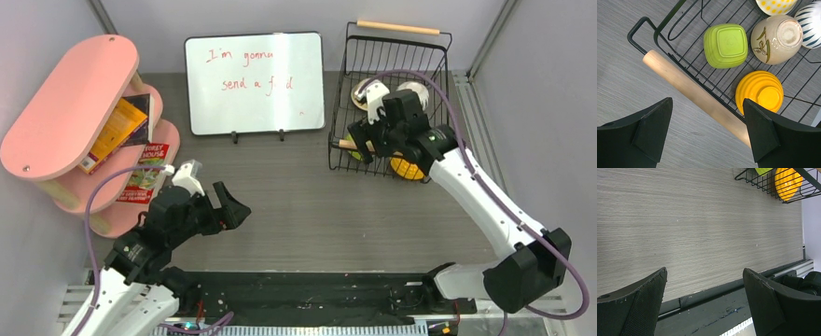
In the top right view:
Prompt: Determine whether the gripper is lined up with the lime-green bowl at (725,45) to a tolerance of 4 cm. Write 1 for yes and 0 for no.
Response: 0

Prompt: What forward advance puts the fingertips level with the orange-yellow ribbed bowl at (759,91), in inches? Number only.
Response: 3.9

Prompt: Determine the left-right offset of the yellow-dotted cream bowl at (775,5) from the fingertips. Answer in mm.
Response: 160 right

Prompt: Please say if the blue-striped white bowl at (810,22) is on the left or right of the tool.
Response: right

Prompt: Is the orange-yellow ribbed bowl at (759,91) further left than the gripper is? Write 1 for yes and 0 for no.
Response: 0

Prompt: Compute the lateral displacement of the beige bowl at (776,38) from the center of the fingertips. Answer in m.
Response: 0.142 right

